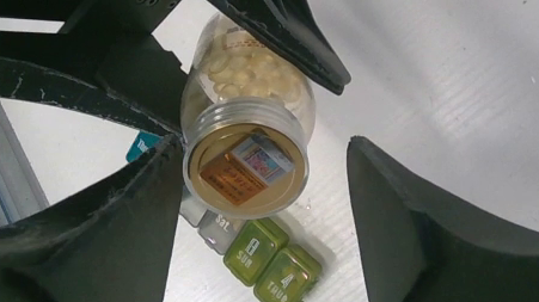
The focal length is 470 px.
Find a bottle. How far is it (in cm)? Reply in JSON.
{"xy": [249, 110], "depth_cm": 14.2}
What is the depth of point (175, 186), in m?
0.132
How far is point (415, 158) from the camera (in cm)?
29.2
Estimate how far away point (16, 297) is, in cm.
5.2
